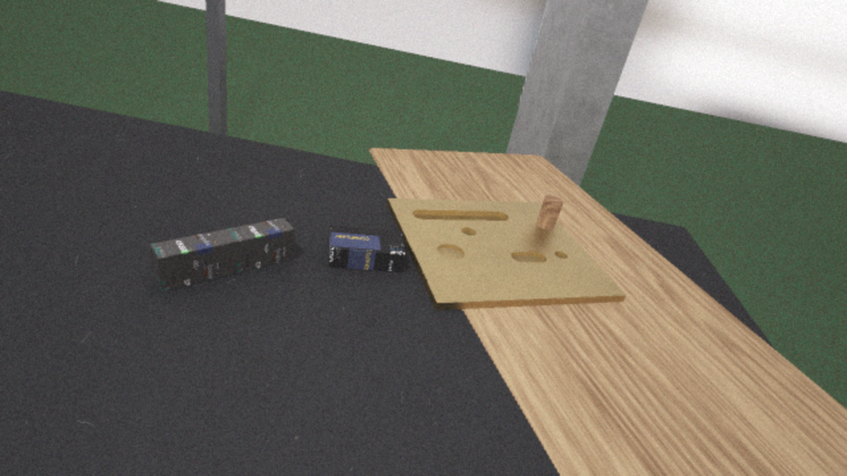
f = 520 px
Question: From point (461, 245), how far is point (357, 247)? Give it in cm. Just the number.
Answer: 11.0

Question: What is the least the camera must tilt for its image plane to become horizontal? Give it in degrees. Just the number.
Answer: 60

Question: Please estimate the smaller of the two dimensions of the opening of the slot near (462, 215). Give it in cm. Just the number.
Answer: 2.1

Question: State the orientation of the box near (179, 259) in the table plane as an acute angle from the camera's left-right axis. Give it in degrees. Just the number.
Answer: 39

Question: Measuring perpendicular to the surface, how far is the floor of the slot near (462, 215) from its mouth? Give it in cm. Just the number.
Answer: 0.6

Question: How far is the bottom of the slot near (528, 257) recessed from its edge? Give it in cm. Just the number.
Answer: 0.5

